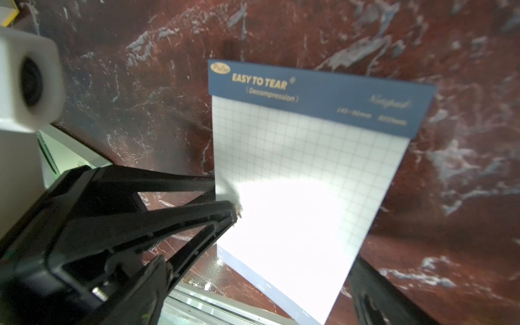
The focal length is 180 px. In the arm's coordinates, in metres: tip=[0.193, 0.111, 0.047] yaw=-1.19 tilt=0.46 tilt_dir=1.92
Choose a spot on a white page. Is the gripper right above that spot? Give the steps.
White page: pixel (306, 172)
Going straight down, the gripper lands at: (272, 233)
Offset right in the picture ≈ 0.015 m
Offset up in the picture ≈ 0.045 m
Picture right, in the arm's axes = (cos(yaw), sin(yaw)) = (cos(-1.19), sin(-1.19)) = (0.372, -0.928)
Picture up, in the arm's axes = (-sin(yaw), cos(yaw)) = (0.928, 0.372)
Move = offset right × picture right + offset up × picture up = 0.015 × (0.372, -0.928) + 0.045 × (0.928, 0.372) = (0.047, 0.003) m
New position = tip + move = (0.193, 0.111) + (0.047, 0.003) = (0.240, 0.114) m
Length of the move = √(0.047² + 0.003²) = 0.047 m
Lined up (within 0.02 m)? 0.047 ≥ 0.02, so no
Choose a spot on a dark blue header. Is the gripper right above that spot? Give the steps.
Dark blue header: pixel (296, 93)
Going straight down, the gripper lands at: (272, 233)
Offset right in the picture ≈ 0.007 m
Offset up in the picture ≈ 0.077 m
Picture right, in the arm's axes = (cos(yaw), sin(yaw)) = (cos(-1.19), sin(-1.19)) = (0.372, -0.928)
Picture up, in the arm's axes = (-sin(yaw), cos(yaw)) = (0.928, 0.372)
Move = offset right × picture right + offset up × picture up = 0.007 × (0.372, -0.928) + 0.077 × (0.928, 0.372) = (0.074, 0.022) m
New position = tip + move = (0.193, 0.111) + (0.074, 0.022) = (0.267, 0.133) m
Length of the move = √(0.074² + 0.022²) = 0.077 m
Lined up (within 0.02 m)? 0.077 ≥ 0.02, so no
